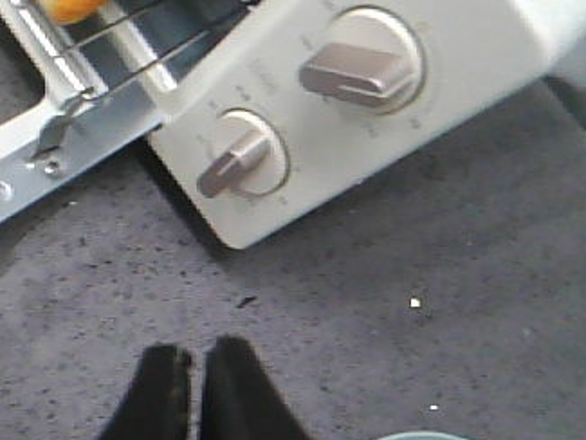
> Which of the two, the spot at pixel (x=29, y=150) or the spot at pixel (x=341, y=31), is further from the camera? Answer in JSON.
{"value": "spot at pixel (x=29, y=150)"}
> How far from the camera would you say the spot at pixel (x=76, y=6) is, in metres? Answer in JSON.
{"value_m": 0.308}
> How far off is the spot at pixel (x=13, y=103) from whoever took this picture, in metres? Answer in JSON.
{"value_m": 0.387}
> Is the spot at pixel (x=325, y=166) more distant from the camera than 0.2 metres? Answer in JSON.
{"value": true}
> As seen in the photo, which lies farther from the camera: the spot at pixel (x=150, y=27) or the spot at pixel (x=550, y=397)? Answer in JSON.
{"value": "spot at pixel (x=550, y=397)"}
